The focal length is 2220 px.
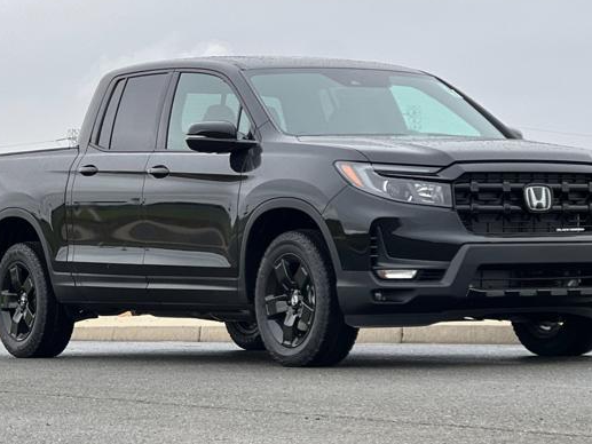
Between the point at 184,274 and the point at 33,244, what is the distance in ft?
7.71

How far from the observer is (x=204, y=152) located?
1436cm

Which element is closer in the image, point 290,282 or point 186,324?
point 290,282

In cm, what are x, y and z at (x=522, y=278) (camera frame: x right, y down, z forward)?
(135, 34, 1321)

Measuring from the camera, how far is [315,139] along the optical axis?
543 inches

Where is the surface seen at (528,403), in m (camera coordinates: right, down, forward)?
(1.17, 0.92, 11.20)

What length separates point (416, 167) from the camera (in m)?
13.0

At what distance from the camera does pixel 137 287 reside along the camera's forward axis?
49.6 feet

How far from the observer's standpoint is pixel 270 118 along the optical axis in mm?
14214

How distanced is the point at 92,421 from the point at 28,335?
5819mm

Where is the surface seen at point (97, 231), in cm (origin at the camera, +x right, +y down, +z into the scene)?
(-138, 7, 1548)

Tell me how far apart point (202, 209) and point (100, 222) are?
1.38m

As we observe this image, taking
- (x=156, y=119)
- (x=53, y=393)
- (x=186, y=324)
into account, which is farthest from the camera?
(x=186, y=324)

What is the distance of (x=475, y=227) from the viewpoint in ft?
43.0

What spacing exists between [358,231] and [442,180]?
58 cm

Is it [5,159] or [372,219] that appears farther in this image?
[5,159]

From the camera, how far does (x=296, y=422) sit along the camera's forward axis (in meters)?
10.4

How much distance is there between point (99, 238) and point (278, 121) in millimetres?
1924

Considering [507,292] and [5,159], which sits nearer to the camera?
[507,292]

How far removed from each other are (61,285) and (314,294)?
10.4 ft

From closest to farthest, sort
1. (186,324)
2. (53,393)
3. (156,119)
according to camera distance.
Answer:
(53,393) → (156,119) → (186,324)

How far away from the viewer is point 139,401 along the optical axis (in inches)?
463

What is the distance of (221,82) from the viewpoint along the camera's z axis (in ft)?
49.4
